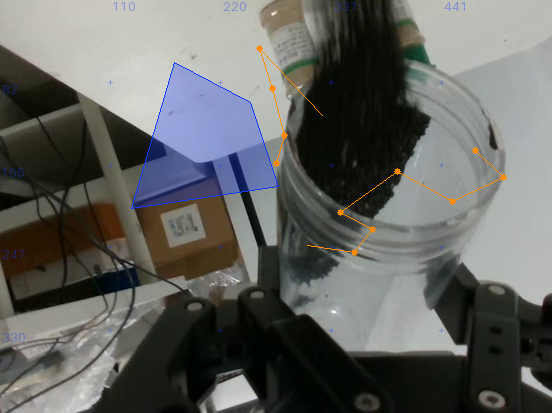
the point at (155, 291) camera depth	1049 mm
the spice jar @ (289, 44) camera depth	423 mm
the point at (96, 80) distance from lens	455 mm
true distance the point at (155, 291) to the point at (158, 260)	355 mm
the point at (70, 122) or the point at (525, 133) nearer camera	The point at (525, 133)
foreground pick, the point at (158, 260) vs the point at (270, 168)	The point at (270, 168)
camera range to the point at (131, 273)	1210 mm
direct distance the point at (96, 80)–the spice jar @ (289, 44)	171 mm
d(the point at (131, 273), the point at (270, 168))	406 mm
